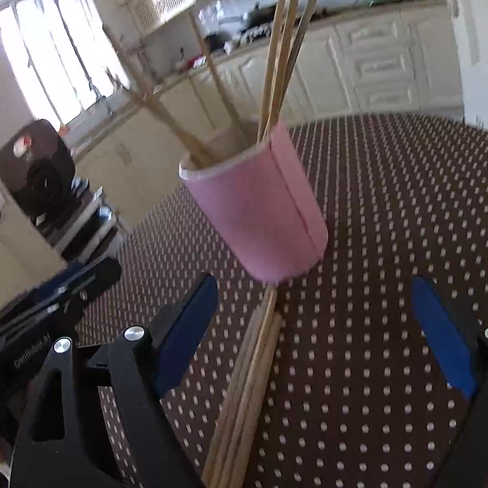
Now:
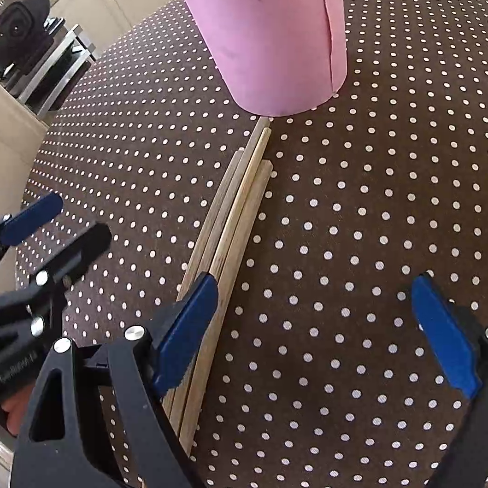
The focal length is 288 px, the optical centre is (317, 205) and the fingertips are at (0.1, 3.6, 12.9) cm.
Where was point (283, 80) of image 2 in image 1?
[279, 257]
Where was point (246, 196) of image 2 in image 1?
[265, 341]
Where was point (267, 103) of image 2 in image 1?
[272, 272]
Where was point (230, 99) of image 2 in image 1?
[243, 269]
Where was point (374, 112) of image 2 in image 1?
[351, 265]
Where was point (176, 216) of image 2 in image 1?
[215, 360]
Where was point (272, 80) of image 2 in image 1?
[271, 257]
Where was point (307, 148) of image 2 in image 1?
[305, 302]
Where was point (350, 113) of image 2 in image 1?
[333, 270]
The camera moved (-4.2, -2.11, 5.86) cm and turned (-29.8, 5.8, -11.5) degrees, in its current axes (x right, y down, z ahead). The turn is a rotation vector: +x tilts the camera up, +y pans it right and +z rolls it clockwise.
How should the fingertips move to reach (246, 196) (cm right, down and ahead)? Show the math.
Same point in image 1: (265, 341)
Lens distortion: too large to triangulate
Depth ~ 15.6 cm
Right of the camera = (x - centre x) * depth / focal length = (246 - 317) * 15.6 / 288 = -3.8 cm
Down from the camera = (y - centre y) * depth / focal length = (196 - 205) * 15.6 / 288 = -0.5 cm
Offset = (right, down, depth) - fingertips = (-3.8, -0.5, 15.6) - (0.1, 3.6, 12.9) = (-3.9, -4.1, 2.7) cm
Between the fingers? no
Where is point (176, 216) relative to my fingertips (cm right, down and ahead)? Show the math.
Same point in image 1: (215, 360)
Lens distortion: too large to triangulate
Depth ~ 16.2 cm
Right of the camera ~ -8.7 cm
Down from the camera ~ 0.7 cm
Offset = (right, down, depth) - fingertips = (-8.7, 0.7, 16.2) - (0.1, 3.6, 12.9) = (-8.8, -2.9, 3.3) cm
Between the fingers? no
